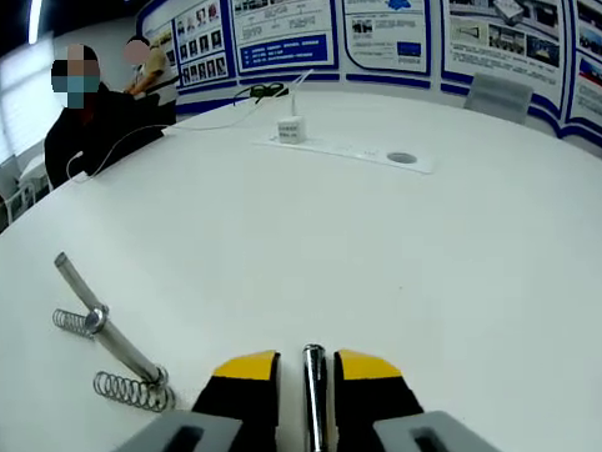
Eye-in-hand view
Input: what depth is the point at (210, 81) at
(Unit: centimeters)
Output: Roughly 277.1 cm
Input: Does the point at (450, 331) or the point at (500, 131) sit farther from the camera?
Output: The point at (500, 131)
Input: Is the point at (156, 98) more in the foreground than the point at (515, 237)?
Output: Nope
Input: Which is closest to the camera between the point at (447, 407) and the point at (411, 100)?
Output: The point at (447, 407)
Input: The point at (500, 131) and the point at (450, 331): distance (centimeters)?
Output: Roughly 60.1 cm
